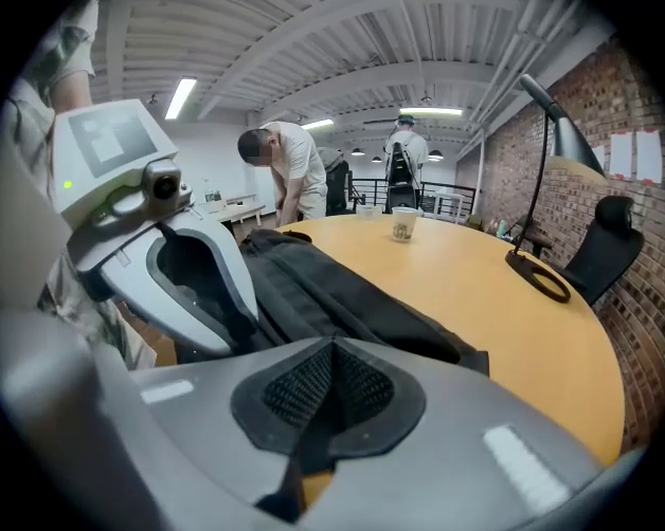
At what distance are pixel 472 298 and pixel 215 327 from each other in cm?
32.1

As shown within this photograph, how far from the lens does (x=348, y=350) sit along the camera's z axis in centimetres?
8.2

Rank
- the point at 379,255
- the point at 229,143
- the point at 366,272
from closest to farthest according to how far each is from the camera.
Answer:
the point at 366,272 < the point at 379,255 < the point at 229,143

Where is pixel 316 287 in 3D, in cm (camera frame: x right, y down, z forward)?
(-1.6, 2.1, 15.1)

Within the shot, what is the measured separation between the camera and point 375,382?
6.2 centimetres

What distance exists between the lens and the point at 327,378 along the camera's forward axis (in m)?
0.087

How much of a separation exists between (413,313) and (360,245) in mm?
292

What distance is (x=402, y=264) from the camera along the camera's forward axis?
0.305 metres

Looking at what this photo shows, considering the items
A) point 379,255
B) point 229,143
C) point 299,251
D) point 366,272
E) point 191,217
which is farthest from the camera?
point 229,143

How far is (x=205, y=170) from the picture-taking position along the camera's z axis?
2.783 metres

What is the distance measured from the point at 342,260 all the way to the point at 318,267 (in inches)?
6.33

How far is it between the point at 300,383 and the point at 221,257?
0.102 meters

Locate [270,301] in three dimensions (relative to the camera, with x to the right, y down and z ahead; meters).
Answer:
(-0.061, 0.036, 0.151)

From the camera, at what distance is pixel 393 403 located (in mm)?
43

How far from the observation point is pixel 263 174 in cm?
384.5

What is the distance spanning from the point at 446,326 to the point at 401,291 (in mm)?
83

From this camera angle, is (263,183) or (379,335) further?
(263,183)

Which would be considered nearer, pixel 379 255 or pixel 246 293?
pixel 246 293

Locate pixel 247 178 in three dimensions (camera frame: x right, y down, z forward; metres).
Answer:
(-2.334, -2.373, 3.739)

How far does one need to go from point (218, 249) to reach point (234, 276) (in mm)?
25

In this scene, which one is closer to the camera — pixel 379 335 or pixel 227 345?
pixel 227 345

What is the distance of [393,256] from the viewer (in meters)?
0.338

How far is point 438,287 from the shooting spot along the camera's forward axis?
0.238 meters
